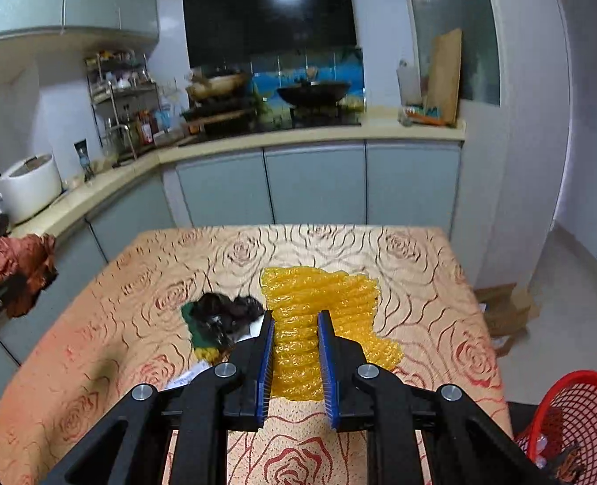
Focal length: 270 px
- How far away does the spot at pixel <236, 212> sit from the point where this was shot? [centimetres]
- 105.8 cm.
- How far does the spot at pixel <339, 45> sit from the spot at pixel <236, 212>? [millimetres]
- About 950 mm, straight-line.
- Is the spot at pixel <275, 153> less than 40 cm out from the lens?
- no
